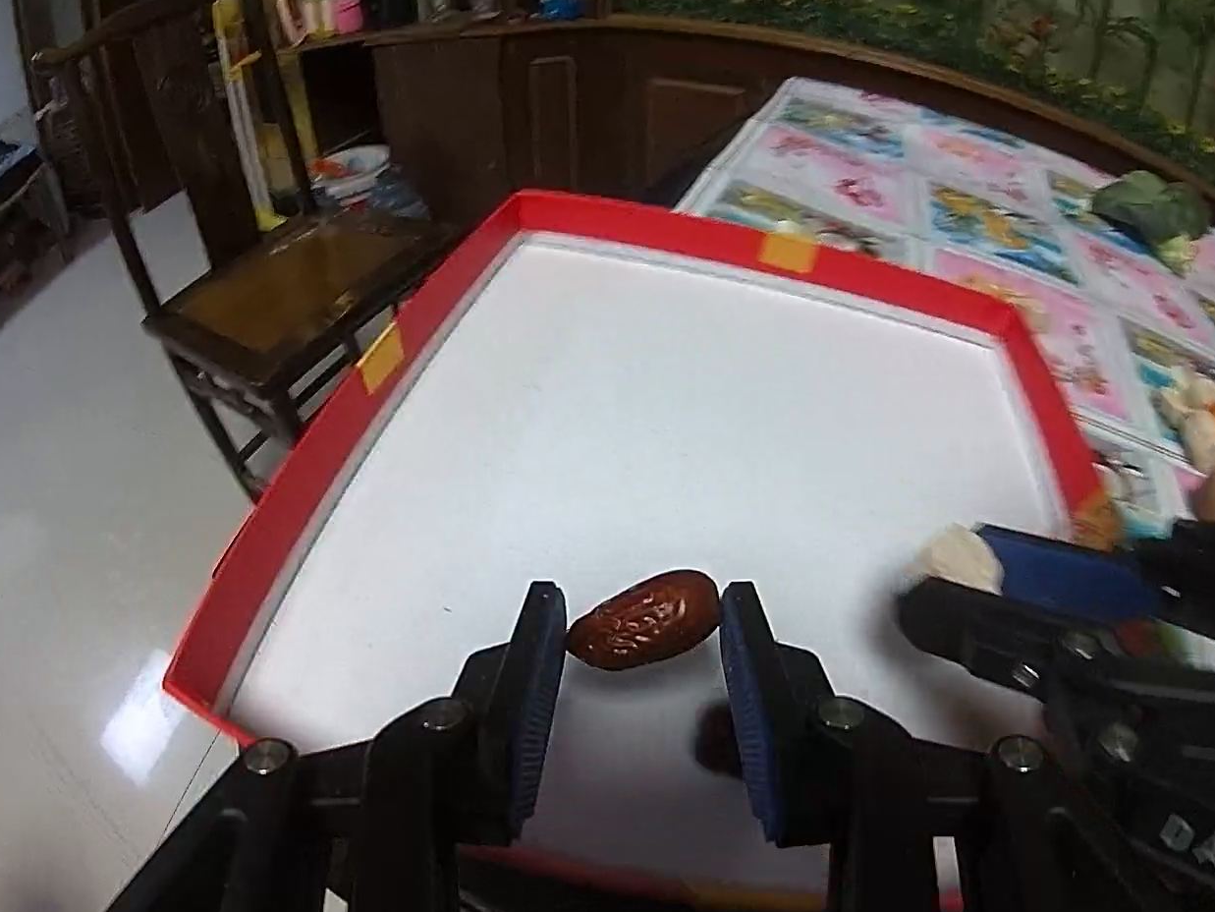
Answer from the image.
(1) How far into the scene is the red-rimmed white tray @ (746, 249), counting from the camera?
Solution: 27.1 cm
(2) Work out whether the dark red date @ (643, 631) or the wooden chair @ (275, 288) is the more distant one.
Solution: the wooden chair
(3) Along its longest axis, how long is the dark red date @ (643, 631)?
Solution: 3.3 cm
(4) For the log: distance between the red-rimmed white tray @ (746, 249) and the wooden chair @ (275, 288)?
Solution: 79.5 cm
